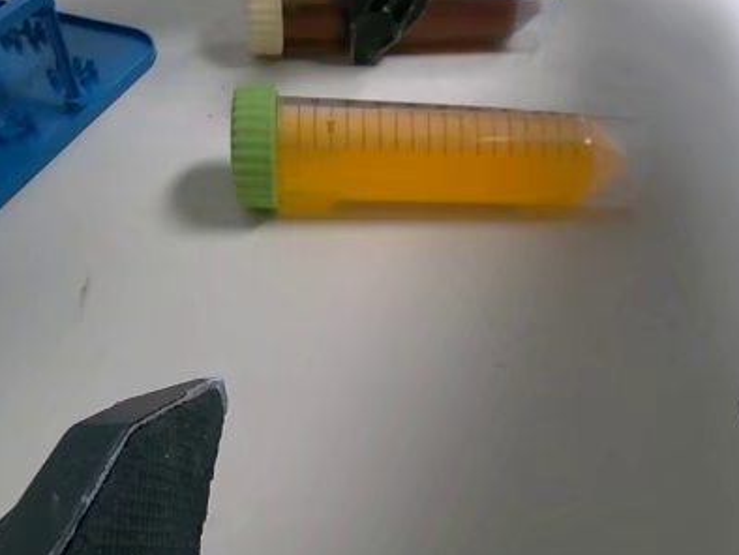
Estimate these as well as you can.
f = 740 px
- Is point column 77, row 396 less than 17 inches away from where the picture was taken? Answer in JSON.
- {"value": true}
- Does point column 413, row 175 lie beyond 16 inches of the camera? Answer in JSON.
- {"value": false}
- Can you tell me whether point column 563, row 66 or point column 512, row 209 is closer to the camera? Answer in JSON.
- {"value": "point column 512, row 209"}
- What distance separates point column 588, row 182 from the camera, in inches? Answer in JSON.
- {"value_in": 8.6}
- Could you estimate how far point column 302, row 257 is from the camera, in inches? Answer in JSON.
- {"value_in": 8.2}
